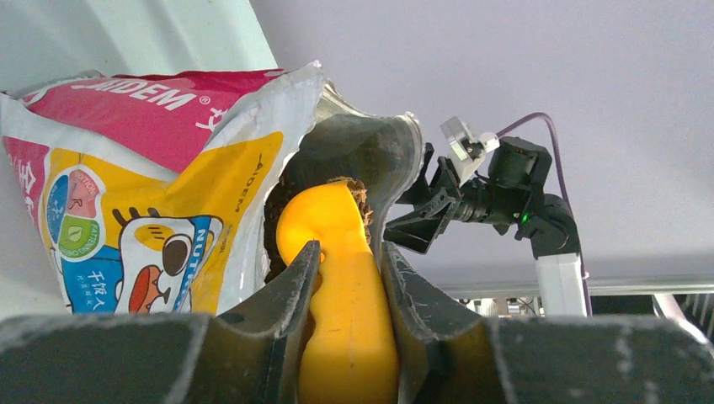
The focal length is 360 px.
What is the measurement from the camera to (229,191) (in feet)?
0.677

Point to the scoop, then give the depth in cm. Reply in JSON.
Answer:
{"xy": [337, 244], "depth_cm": 13.6}

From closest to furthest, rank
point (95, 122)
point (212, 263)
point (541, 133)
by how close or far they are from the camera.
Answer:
point (212, 263)
point (95, 122)
point (541, 133)

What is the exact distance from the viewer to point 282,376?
0.213ft

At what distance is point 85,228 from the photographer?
220 millimetres

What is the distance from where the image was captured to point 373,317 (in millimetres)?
92

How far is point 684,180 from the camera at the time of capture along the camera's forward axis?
2.259ft

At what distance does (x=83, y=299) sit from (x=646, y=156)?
34.08 inches

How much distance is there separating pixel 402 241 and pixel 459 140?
149mm

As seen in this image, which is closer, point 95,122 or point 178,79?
point 95,122

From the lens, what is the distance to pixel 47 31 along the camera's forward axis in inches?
12.80

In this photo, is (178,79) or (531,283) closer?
(178,79)

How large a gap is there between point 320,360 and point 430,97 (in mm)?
695

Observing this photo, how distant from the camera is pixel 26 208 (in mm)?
294

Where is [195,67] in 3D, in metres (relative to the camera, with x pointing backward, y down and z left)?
(-0.484, -0.182, 0.220)

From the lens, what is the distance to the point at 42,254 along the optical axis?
300 millimetres

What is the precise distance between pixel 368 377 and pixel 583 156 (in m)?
0.781

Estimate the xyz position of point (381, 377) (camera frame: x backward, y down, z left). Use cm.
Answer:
(-8.0, 3.9, -0.5)
